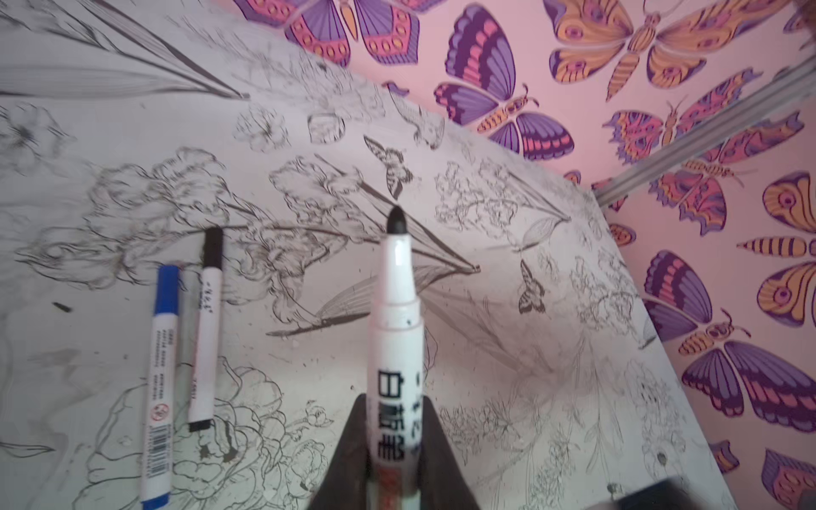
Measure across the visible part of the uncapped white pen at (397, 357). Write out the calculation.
Actual span ≈ 1.3 cm
Opposite edges: (368, 357), (424, 358)
Span in pixels = sqrt((424 - 368)^2 + (358 - 357)^2) = 56 px
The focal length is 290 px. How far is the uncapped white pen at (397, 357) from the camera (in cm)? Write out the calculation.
Distance = focal length * actual span / span in pixels = 290 * 1.3 / 56 = 6.7 cm
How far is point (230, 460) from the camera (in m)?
0.189
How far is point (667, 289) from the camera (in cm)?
60.0
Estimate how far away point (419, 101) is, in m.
0.500
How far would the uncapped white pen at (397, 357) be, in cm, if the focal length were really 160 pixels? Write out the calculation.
Distance = focal length * actual span / span in pixels = 160 * 1.3 / 56 = 3.7 cm
